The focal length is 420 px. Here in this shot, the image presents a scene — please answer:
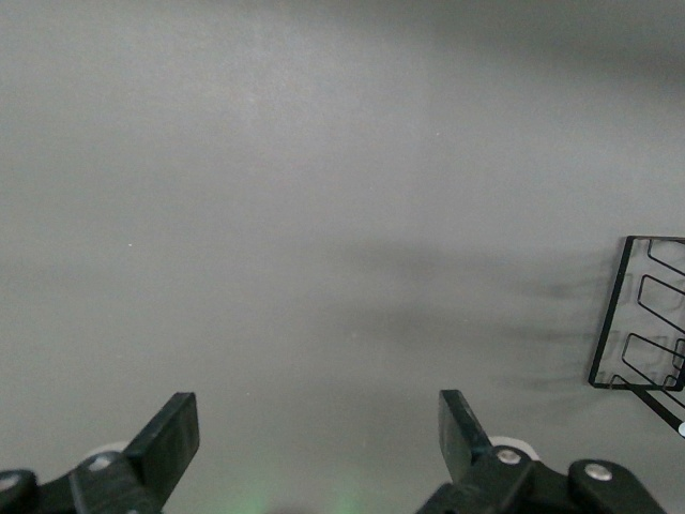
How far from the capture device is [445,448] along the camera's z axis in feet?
0.463

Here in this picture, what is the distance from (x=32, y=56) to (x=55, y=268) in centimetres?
26.5

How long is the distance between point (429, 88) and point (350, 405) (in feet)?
1.483

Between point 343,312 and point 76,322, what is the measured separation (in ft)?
1.243

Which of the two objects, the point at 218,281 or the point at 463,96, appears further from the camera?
the point at 218,281

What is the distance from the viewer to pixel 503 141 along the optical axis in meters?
0.518

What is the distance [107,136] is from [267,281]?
0.270m

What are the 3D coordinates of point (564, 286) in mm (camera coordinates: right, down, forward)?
(303, 34, 571)

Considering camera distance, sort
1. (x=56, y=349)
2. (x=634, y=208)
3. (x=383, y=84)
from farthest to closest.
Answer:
(x=56, y=349), (x=634, y=208), (x=383, y=84)

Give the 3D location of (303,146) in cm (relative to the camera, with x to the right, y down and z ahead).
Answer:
(-5.3, -14.5, 51.9)

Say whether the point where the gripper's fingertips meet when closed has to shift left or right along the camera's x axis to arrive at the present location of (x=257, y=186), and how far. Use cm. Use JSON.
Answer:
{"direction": "left", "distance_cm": 10.3}

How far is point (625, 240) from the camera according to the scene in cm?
55.3

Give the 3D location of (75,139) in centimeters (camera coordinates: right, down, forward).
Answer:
(-34.0, -15.3, 51.7)

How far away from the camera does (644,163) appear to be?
20.71 inches

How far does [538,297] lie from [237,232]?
1.387 feet

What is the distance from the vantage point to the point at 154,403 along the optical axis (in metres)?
0.620

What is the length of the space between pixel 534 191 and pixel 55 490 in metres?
0.557

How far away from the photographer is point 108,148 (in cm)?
52.0

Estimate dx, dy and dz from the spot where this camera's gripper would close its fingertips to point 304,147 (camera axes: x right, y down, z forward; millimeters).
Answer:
(-41, -206, 356)

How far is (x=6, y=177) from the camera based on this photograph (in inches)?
20.84

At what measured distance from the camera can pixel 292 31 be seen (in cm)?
48.4

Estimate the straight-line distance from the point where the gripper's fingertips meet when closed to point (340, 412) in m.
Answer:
0.489

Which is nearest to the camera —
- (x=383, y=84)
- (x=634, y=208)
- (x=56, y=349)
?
(x=383, y=84)

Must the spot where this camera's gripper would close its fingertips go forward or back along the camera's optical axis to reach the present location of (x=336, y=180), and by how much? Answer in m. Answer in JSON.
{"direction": "forward", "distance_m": 0.367}

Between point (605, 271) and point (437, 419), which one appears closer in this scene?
point (605, 271)

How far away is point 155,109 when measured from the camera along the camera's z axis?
1.665ft
